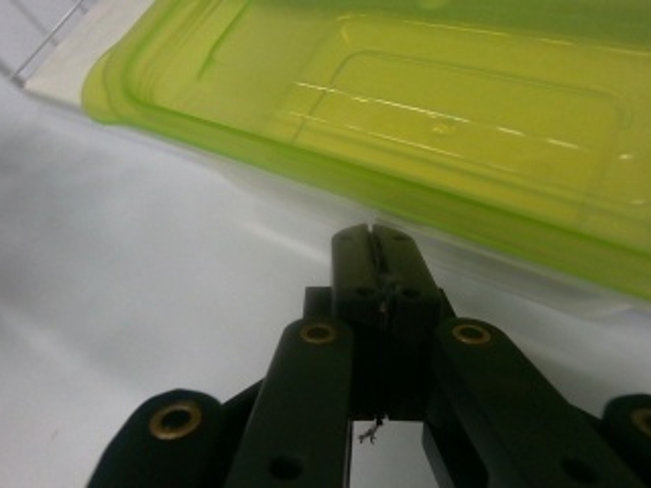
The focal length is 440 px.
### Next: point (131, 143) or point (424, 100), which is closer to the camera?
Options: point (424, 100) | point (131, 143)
point (424, 100)

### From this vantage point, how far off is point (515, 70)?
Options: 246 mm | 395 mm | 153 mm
153 mm

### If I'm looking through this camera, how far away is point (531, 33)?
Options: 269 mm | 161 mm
161 mm

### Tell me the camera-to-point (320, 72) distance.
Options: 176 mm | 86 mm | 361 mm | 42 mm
176 mm

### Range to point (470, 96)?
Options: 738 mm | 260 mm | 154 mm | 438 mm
154 mm

